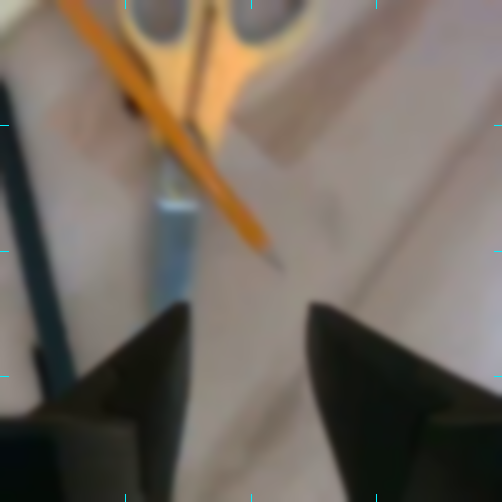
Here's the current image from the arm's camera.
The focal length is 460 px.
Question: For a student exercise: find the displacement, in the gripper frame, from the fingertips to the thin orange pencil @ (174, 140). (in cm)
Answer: Left: 2.6 cm, up: 3.4 cm, forward: 8.4 cm.

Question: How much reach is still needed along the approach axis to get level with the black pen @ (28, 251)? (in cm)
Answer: 5.6 cm.

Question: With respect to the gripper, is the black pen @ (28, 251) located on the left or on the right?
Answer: Left.

